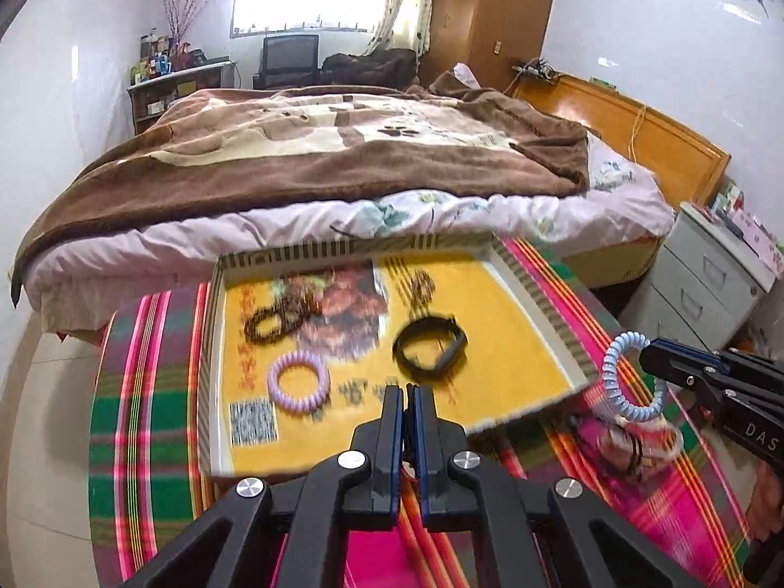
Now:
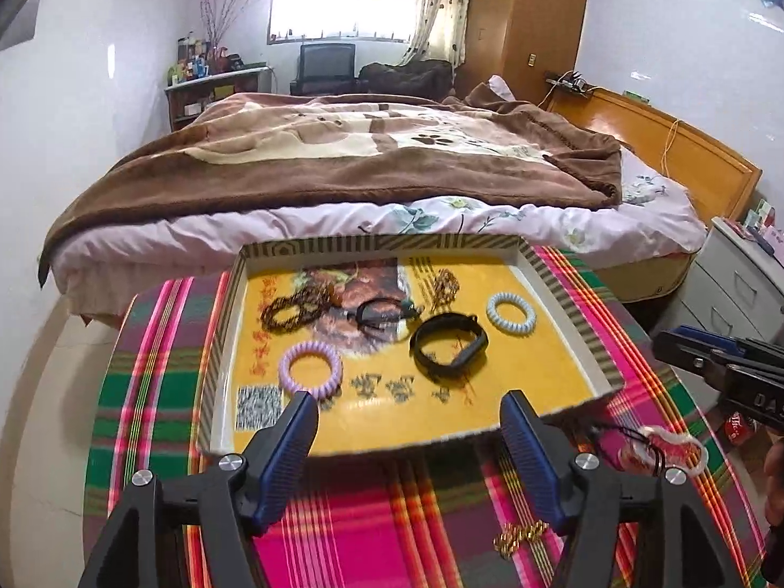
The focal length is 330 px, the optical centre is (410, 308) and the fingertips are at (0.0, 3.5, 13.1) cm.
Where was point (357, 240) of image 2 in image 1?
[332, 245]
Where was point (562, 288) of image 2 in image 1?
[535, 284]
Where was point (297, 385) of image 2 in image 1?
[287, 397]
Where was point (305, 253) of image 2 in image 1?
[281, 261]
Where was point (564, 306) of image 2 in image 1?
[537, 301]
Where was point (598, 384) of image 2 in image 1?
[574, 377]
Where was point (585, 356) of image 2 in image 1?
[560, 350]
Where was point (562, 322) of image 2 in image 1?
[537, 318]
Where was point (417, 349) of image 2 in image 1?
[399, 352]
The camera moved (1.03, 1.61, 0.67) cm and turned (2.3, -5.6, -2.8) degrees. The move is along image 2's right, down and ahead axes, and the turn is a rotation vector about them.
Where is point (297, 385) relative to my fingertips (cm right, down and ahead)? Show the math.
Same point in image 1: (287, 397)
Lens distortion: too large to triangulate
Depth: about 23.2 cm
Right of the camera: about -8.4 cm
Down from the camera: about 5.8 cm
Offset = (right, down, depth) - fingertips = (-8.4, 5.8, 23.2) - (0.0, 3.5, 13.1) = (-8.4, 2.3, 10.1) cm
Between the fingers? no
